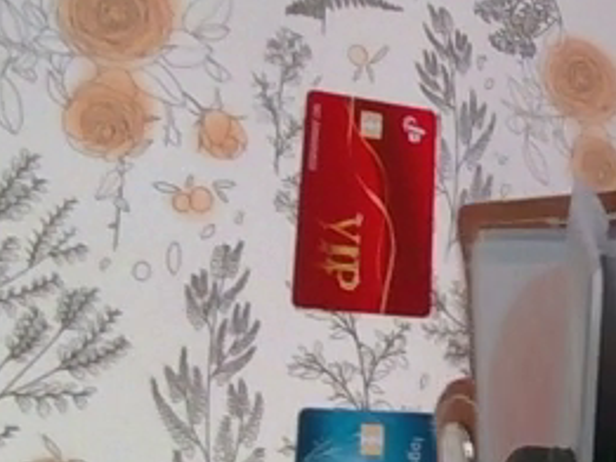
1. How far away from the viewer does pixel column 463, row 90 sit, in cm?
about 42.3 cm
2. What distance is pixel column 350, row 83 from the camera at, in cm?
about 41.0 cm
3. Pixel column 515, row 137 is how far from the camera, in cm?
about 42.5 cm
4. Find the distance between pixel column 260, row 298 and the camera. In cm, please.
about 38.0 cm
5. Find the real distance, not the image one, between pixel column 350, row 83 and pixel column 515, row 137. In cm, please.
about 7.4 cm
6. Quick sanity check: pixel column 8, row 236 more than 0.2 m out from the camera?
yes
